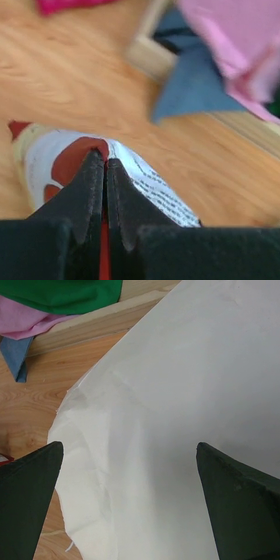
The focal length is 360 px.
The point at (181, 118) closer than the point at (215, 39)?
A: Yes
B: No
B
Find the distance between the point at (175, 204) and the camera.
A: 7.9 cm
B: 1.7 cm
C: 16.6 cm
D: 3.7 cm
C
I'd like the distance from the camera to the point at (211, 161).
A: 52.7 cm
B: 24.0 cm
A
